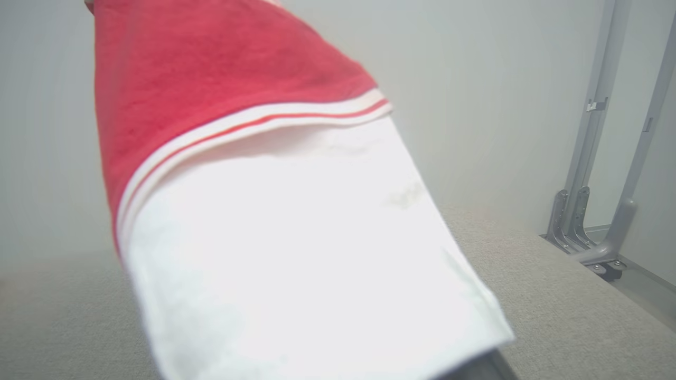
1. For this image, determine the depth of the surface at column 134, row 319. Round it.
Approx. 0.29 m
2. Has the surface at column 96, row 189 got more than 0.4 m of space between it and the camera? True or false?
True
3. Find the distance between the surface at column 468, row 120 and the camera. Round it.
Approx. 0.70 m
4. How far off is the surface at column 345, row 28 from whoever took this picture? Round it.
Approx. 0.61 m
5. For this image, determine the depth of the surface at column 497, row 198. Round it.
Approx. 0.79 m
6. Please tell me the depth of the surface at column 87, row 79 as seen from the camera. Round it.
Approx. 0.62 m
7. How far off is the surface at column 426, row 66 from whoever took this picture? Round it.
Approx. 0.65 m
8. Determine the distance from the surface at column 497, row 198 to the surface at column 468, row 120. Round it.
Approx. 0.26 m
